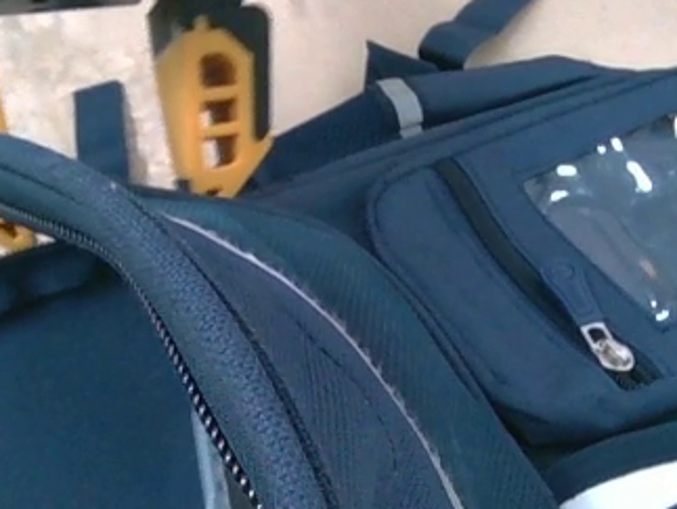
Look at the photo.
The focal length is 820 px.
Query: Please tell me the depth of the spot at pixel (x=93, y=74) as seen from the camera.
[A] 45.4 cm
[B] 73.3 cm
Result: [A]
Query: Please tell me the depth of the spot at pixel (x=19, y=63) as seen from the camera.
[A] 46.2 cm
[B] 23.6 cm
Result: [A]
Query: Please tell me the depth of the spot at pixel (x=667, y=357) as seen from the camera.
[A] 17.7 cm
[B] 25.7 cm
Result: [B]
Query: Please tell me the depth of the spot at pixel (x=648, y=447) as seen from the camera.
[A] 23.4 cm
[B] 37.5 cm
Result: [A]
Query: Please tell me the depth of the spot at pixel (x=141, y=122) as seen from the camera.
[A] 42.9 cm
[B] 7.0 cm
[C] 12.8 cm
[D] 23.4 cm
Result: [A]
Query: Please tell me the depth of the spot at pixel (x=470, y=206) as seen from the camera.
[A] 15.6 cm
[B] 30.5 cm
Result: [B]
